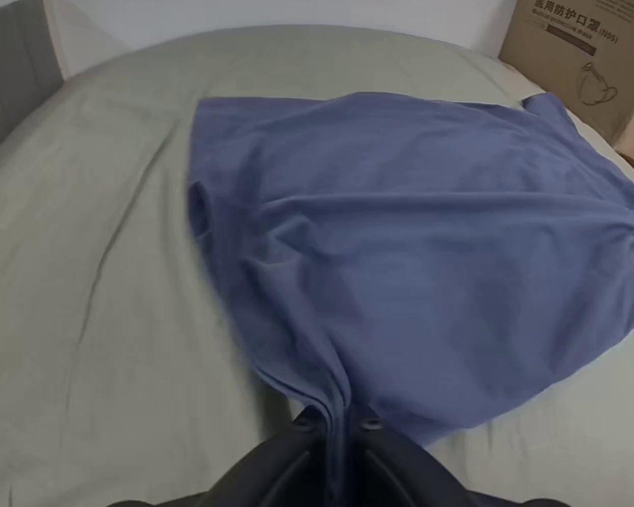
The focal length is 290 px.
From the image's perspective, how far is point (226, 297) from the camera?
14.1cm

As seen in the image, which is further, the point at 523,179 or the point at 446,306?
the point at 523,179

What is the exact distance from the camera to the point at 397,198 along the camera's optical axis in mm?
187

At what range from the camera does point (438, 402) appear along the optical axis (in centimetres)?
11.9

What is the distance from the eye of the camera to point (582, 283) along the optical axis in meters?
0.161

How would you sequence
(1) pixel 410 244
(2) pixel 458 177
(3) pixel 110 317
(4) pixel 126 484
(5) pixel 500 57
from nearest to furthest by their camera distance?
(4) pixel 126 484 → (3) pixel 110 317 → (1) pixel 410 244 → (2) pixel 458 177 → (5) pixel 500 57

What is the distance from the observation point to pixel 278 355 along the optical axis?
0.122m

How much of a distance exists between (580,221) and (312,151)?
25.0 cm

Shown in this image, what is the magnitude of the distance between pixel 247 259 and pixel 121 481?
129 mm

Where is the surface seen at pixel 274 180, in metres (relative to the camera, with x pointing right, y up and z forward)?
(-0.030, 0.051, 0.198)

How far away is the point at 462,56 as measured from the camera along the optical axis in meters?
0.619

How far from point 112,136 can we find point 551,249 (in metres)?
0.436

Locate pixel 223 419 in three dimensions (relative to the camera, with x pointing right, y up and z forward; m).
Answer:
(-0.042, -0.071, 0.109)

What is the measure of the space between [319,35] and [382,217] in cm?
62.8

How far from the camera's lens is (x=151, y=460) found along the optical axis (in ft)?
0.298

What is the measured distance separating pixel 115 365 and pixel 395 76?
47.6 cm

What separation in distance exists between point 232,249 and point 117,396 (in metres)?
0.100

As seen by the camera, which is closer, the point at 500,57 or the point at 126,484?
the point at 126,484

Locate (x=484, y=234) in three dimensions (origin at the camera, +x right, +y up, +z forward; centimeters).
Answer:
(11.6, 1.6, 18.0)

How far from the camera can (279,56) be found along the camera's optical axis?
424 mm

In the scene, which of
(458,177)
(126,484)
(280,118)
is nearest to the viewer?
(126,484)

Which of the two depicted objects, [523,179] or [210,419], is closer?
[210,419]

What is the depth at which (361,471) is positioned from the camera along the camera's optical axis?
69 millimetres
